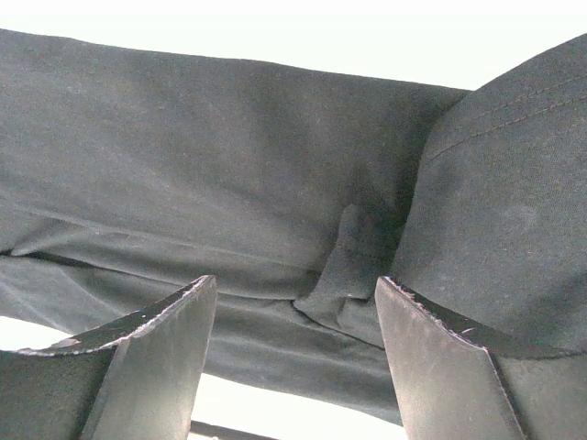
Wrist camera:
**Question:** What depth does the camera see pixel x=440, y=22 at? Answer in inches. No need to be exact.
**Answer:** 5

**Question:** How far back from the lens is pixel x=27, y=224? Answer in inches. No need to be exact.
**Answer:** 10

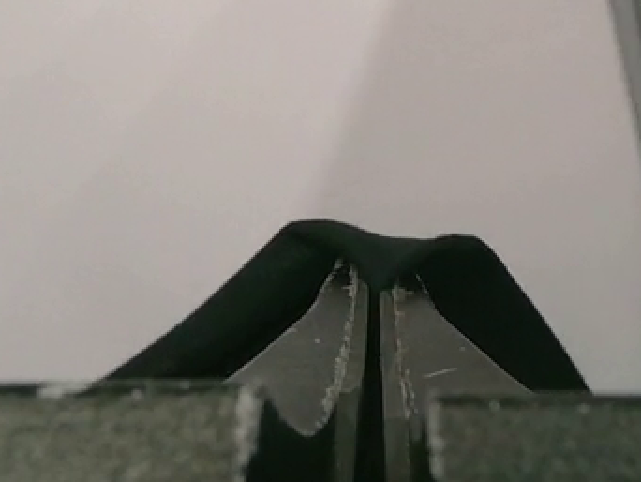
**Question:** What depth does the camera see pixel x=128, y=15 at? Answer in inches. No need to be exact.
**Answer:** 26

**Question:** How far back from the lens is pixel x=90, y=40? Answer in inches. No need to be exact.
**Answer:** 26

